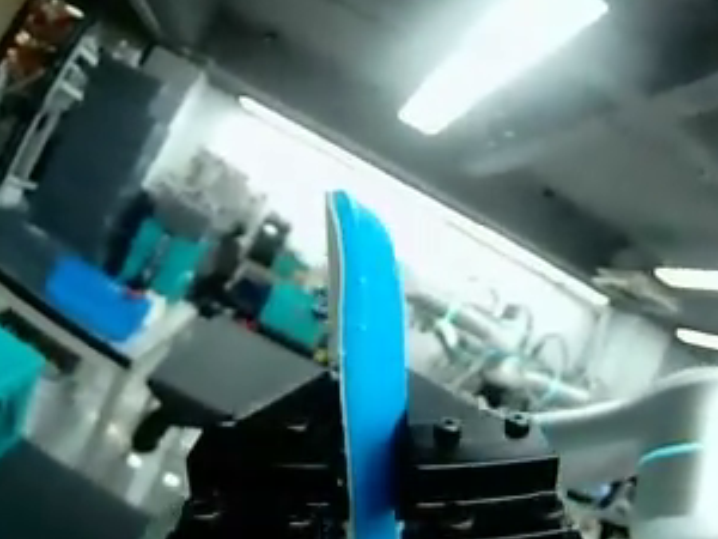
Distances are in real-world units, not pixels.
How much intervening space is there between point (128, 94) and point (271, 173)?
2.858 meters

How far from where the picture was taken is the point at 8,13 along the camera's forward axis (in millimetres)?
3382

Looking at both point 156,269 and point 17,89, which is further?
point 17,89

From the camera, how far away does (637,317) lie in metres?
5.096

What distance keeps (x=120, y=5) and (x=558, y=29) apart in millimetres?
4123

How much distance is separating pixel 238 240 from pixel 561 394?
317.4 centimetres

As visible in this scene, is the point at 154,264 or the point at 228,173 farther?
the point at 228,173

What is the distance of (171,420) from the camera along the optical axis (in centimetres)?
126.4

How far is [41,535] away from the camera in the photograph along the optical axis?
0.498 meters

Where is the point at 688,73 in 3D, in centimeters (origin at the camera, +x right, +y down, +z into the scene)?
(162.8, -90.3, 196.5)

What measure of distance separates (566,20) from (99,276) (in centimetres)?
197.0

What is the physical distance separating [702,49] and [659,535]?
2.430 metres

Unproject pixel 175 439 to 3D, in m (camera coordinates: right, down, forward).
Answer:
(-0.520, 0.502, 1.336)

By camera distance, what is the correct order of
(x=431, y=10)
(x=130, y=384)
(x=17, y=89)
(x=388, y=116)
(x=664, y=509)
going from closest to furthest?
(x=664, y=509) < (x=130, y=384) < (x=431, y=10) < (x=17, y=89) < (x=388, y=116)

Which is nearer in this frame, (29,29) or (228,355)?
(228,355)

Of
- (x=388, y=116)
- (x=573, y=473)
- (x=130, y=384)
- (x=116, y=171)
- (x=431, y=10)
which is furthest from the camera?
(x=388, y=116)

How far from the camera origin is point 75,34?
3.571m

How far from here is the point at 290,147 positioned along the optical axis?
4754 millimetres

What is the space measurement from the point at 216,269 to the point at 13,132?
2145 millimetres

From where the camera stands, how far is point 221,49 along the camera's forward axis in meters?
4.443

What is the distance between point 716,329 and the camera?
4603mm

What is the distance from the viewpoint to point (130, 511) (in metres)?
0.682

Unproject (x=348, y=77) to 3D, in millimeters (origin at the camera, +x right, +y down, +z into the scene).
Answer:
(-100, -1698, 4286)
